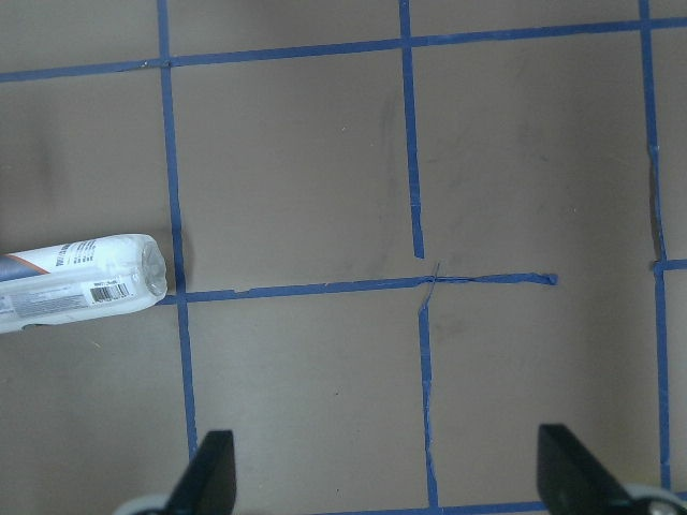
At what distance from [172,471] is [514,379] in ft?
1.201

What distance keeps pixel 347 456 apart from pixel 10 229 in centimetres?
42.1

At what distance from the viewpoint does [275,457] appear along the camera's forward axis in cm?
51.5

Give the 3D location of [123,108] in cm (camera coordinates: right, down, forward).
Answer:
(-22.4, -15.3, 50.5)

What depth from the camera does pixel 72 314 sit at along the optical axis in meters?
0.469

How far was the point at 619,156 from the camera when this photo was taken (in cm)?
49.3

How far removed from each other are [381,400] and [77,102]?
43.4 cm

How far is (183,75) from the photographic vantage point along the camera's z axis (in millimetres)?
502

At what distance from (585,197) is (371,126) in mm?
225

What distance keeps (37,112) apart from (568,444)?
0.567m

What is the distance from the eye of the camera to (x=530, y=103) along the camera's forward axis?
494mm

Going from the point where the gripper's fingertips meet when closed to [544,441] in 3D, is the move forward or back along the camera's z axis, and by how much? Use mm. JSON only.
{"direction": "back", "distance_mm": 20}

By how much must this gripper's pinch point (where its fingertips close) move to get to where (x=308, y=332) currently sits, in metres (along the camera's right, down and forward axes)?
(-0.049, 0.016, 0.349)

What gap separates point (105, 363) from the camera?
51.7 cm

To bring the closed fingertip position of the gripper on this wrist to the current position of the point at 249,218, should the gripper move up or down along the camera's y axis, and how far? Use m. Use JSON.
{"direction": "up", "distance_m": 0.100}

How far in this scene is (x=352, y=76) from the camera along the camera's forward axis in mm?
498

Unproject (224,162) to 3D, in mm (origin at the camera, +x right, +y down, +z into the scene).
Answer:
(-121, -98, 504)

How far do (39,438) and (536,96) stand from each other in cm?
62.0

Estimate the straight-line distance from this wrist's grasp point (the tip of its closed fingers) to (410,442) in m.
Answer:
0.377

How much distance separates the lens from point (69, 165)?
509 mm

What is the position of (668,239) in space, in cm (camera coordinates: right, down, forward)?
(32.2, -2.0, 49.5)

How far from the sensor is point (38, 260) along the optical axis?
0.456 metres
